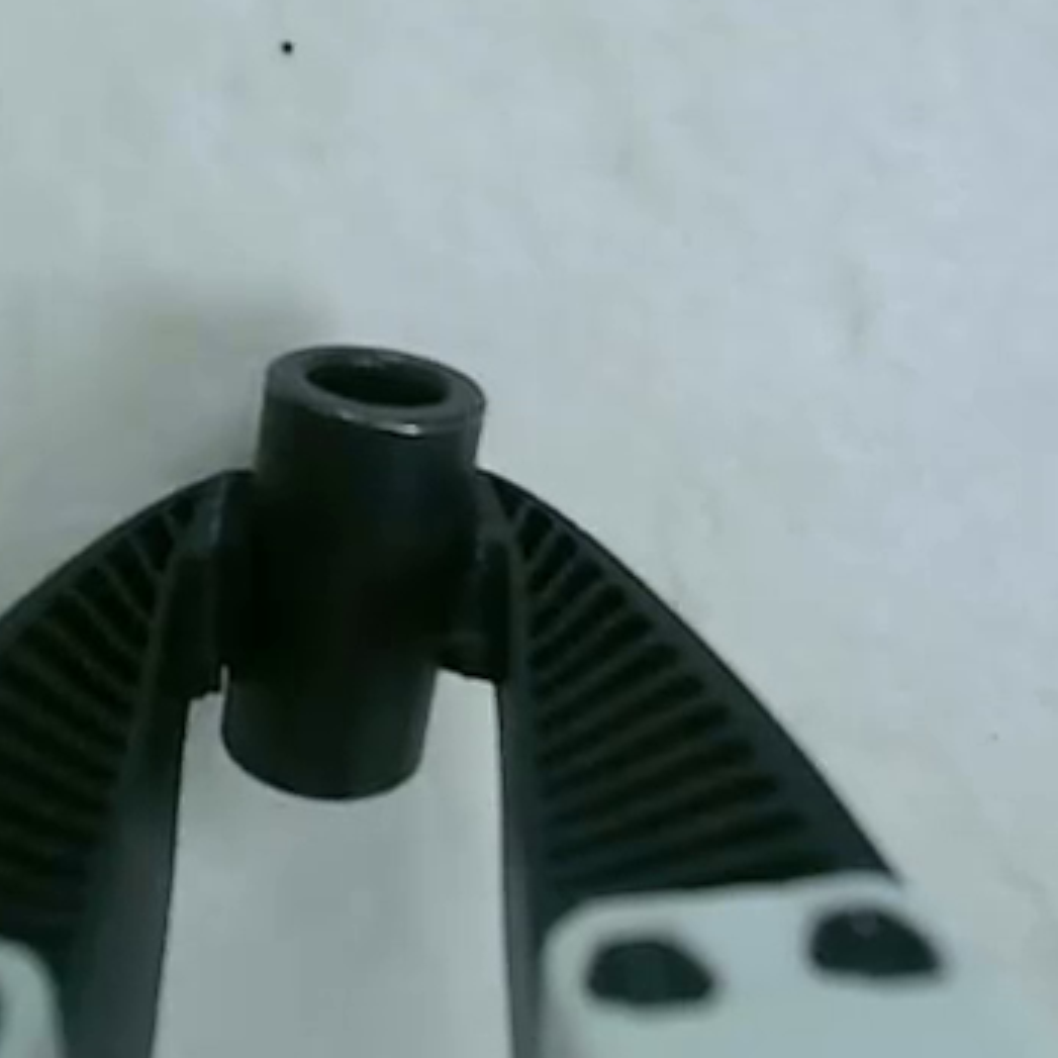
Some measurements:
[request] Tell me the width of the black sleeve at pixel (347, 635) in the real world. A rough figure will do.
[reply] 21 millimeters
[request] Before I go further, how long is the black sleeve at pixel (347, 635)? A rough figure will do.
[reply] 44 millimeters
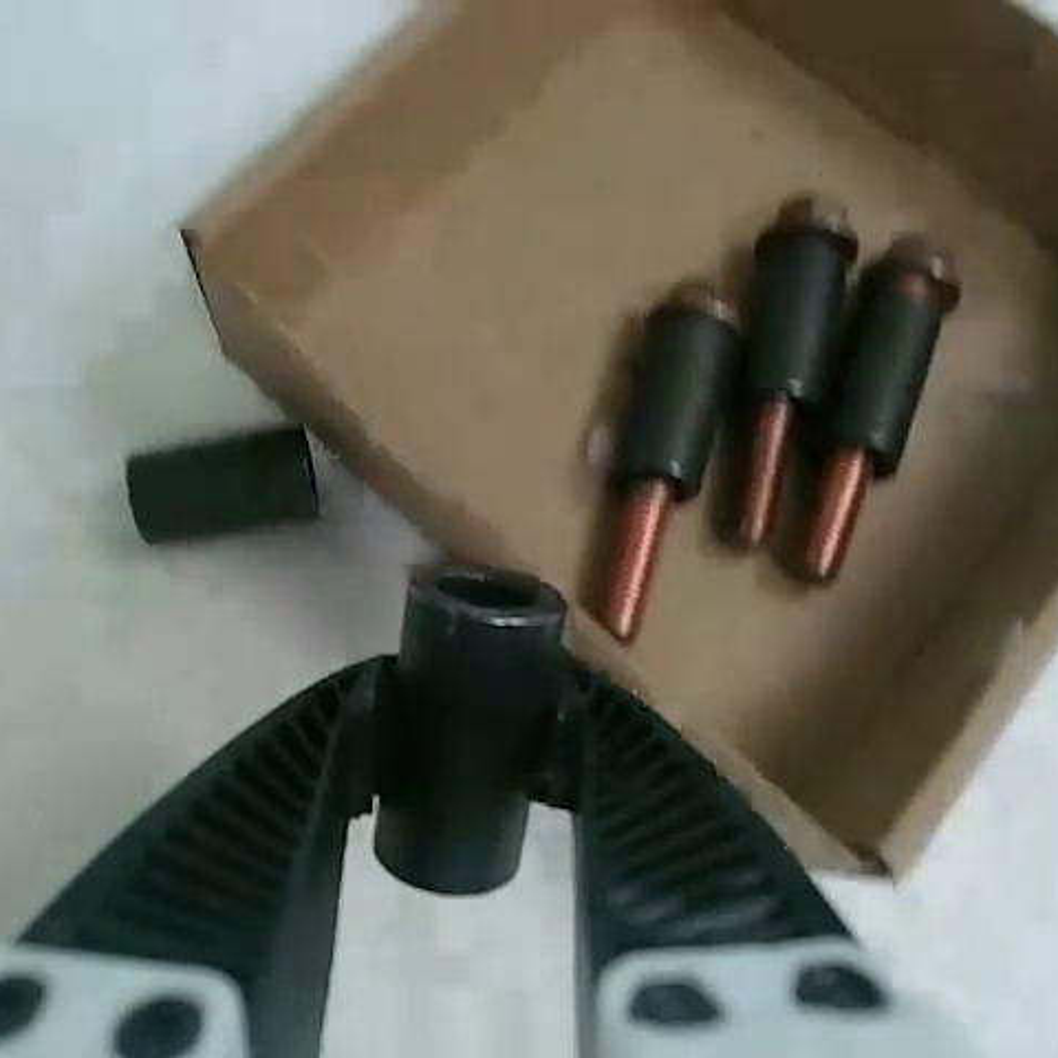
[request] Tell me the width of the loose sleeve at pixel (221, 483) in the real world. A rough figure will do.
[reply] 19 millimeters
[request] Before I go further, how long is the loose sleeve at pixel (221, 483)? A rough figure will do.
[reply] 36 millimeters
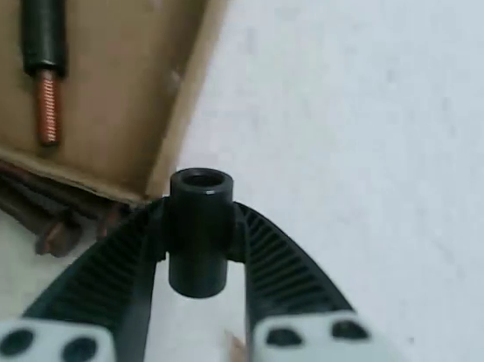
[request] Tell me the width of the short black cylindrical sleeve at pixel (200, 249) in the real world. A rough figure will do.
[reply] 22 millimeters
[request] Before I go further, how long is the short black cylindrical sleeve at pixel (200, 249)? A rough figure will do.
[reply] 40 millimeters
